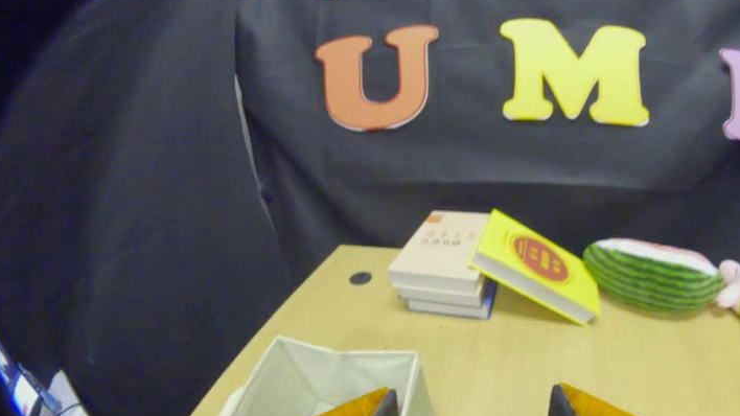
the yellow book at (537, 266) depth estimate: 56 centimeters
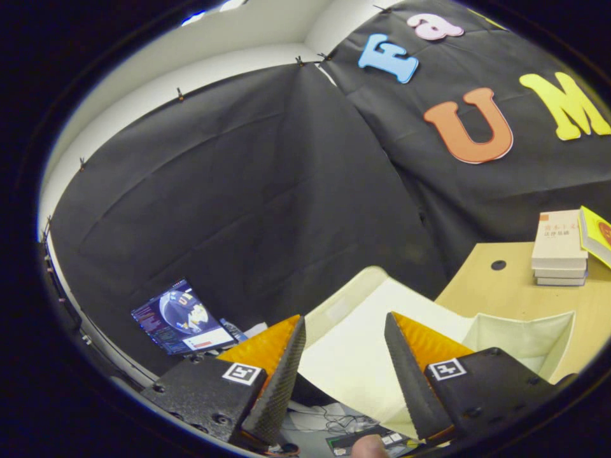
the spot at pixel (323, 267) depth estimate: 88 centimeters
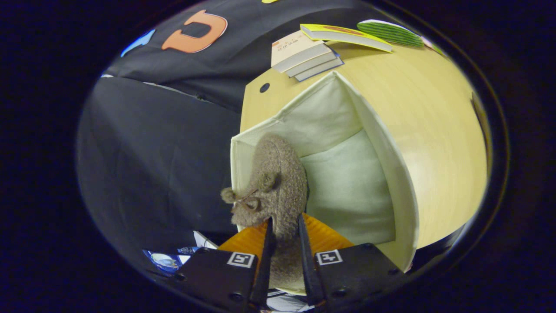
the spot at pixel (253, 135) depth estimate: 22 centimeters
